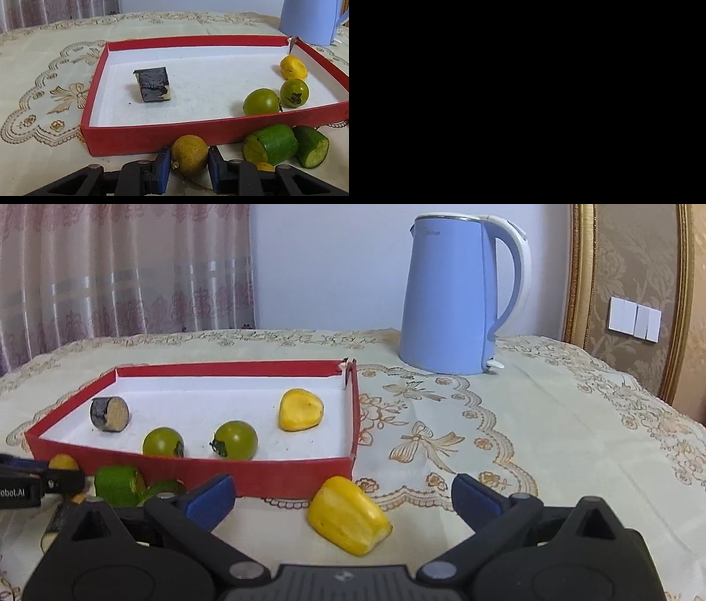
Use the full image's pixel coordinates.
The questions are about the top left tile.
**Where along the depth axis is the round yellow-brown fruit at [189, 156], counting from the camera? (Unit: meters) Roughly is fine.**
0.14

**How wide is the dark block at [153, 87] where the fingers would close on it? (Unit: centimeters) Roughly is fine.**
3

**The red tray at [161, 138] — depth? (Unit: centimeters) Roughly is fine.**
17

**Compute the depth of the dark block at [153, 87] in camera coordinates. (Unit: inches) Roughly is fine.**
9

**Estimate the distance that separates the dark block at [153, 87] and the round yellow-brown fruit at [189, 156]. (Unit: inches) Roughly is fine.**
4

